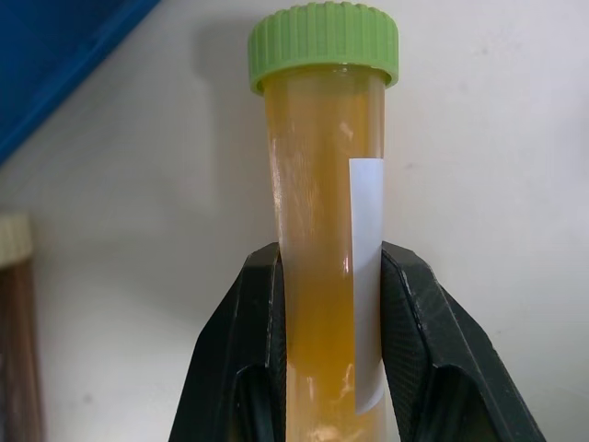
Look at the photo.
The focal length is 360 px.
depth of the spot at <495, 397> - 2.1 in
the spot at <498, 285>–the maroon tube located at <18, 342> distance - 5.6 in
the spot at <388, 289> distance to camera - 3.1 in
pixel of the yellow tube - <324, 212>
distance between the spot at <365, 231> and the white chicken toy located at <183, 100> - not in frame
